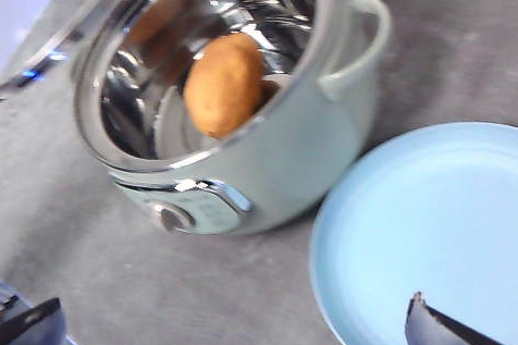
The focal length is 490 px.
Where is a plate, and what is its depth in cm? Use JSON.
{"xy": [457, 245], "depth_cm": 35.6}
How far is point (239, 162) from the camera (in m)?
0.339
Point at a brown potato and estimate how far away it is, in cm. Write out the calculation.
Position in the image: (223, 82)
Edges: (195, 125), (256, 45)
Size in the image = sqrt((256 - 195)^2 + (125 - 45)^2) = 101 px
True size ≈ 8.6 cm
Distance from the camera = focal length * true size / size in the image = 490 * 8.6 / 101 = 41.7 cm
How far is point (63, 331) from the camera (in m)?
0.127
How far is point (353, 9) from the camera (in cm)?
34.3
